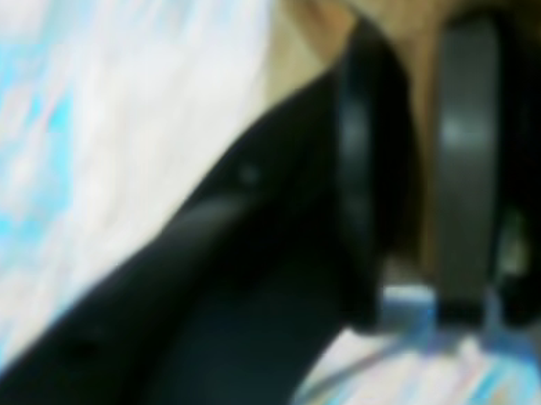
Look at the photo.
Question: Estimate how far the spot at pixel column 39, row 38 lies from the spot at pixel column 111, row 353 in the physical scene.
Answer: 298 millimeters

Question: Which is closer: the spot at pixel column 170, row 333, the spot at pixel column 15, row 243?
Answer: the spot at pixel column 170, row 333

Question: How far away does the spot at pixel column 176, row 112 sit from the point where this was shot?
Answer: 320 millimeters

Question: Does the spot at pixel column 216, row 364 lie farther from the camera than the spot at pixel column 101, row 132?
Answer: no

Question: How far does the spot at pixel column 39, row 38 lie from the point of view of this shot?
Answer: 342 millimeters

